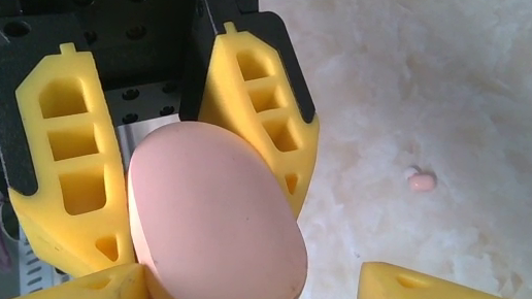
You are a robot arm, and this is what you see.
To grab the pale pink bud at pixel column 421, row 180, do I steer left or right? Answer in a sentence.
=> To line up with the pale pink bud at pixel column 421, row 180, the gripper must shift right.
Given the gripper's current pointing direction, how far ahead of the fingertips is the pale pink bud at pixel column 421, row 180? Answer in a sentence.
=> Counting only the direction the gripper points, the pale pink bud at pixel column 421, row 180 is ahead of the jaw tips by 9.2 in.
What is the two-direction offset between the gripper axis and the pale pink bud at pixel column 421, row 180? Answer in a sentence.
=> To line the gripper up with the pale pink bud at pixel column 421, row 180 in its own frame, it should move 5.9 in right and 4.9 in down.
